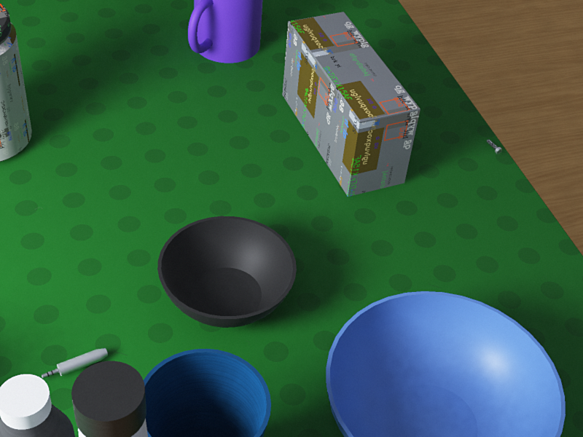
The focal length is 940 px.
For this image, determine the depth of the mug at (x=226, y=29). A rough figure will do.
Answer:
103 centimetres
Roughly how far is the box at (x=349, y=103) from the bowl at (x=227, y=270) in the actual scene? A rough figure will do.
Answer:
19 centimetres
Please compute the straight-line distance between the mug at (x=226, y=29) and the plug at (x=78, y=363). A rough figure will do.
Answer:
44 centimetres
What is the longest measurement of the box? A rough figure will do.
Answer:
20 centimetres
